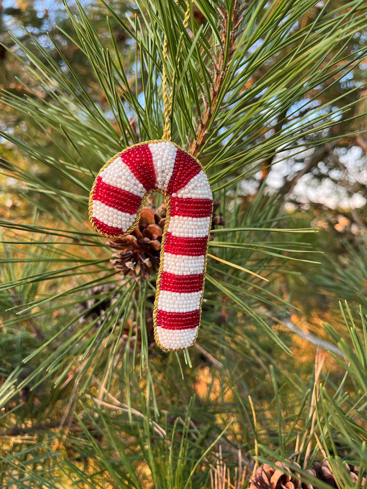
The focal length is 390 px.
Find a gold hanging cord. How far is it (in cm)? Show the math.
Pixel: (164, 81)
Endpoints: (163, 139), (176, 0)
Size in pixels = sqrt((176 - 163)**2 + (139 - 0)**2) = 140 px
Physical size ~ 7.8 cm
Depth = focal length * physical size / size in pixels = 390 * 7.8 / 140 = 21.7 cm
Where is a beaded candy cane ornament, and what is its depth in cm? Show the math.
Pixel: (177, 232)
Endpoints: (165, 38), (187, 347)
Size in pixels = sqrt((187 - 165)**2 + (347 - 38)**2) = 310 px
Physical size ~ 17.8 cm
Depth = focal length * physical size / size in pixels = 390 * 17.8 / 310 = 22.4 cm
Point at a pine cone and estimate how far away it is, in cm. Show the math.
Pixel: (141, 245)
Endpoints: (125, 275), (162, 202)
Size in pixels = sqrt((162 - 125)**2 + (275 - 202)**2) = 82 px
Physical size ~ 5.4 cm
Depth = focal length * physical size / size in pixels = 390 * 5.4 / 82 = 25.7 cm
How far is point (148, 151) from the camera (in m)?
0.216
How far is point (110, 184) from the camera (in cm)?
21.1
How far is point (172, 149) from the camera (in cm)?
21.8
